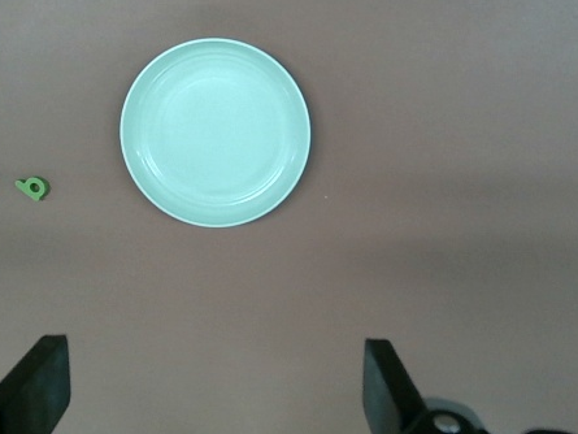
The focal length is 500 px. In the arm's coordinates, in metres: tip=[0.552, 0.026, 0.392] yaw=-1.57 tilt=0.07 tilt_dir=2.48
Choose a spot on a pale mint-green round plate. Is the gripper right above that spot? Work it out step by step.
Pale mint-green round plate: at (214, 118)
Where the gripper would land: (256, 159)
Offset right in the picture ~ -0.045 m
Offset up in the picture ~ 0.044 m
Picture right, in the arm's axes = (cos(yaw), sin(yaw)) = (cos(-1.57), sin(-1.57)) = (0.001, -1.000)
Picture up, in the arm's axes = (-sin(yaw), cos(yaw)) = (1.000, 0.001)
Move = offset right * picture right + offset up * picture up = -0.045 * (0.001, -1.000) + 0.044 * (1.000, 0.001) = (0.044, 0.045) m
Goal = tip + move = (0.552, 0.026) + (0.044, 0.045) = (0.596, 0.071) m
Distance to move = sqrt(0.044**2 + 0.045**2) = 0.063 m
Lined up (within 0.02 m)? 0.063 >= 0.02, so no
